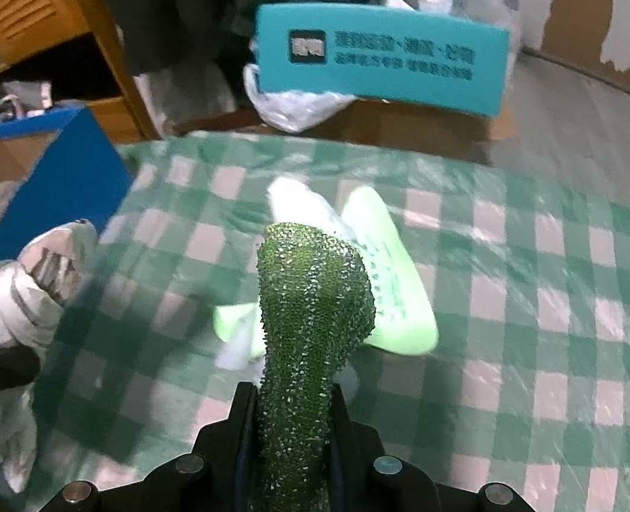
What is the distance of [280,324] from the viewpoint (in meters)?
0.094

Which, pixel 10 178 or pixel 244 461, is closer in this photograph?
pixel 244 461

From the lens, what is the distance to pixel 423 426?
224 mm

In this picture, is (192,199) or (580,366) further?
(192,199)

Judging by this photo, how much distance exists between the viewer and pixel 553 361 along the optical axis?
23.5 centimetres

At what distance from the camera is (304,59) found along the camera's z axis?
18.44 inches

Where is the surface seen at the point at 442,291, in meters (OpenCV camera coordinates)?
(0.099, 0.025, 0.275)

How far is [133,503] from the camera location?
0.193ft

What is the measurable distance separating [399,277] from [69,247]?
0.729 ft

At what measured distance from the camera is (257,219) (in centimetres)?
31.9

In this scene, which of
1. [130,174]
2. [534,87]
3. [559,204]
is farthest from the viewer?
[534,87]

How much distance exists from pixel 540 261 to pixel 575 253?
0.040 meters

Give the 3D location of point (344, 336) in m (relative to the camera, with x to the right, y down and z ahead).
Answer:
(0.008, 0.022, 0.100)

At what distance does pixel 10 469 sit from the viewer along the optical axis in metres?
0.109

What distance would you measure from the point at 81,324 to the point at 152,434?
0.384 ft

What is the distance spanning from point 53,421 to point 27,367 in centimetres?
14.7

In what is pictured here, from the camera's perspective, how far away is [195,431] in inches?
8.91

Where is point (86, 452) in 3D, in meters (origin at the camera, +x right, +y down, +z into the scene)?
(-0.169, 0.142, 0.207)

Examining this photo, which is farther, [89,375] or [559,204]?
[559,204]

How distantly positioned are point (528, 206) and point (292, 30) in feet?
1.226

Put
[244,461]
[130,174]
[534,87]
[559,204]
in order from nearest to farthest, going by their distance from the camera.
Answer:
[244,461], [559,204], [130,174], [534,87]

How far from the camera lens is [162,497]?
57 millimetres

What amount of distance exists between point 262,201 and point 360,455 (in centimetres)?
27.4
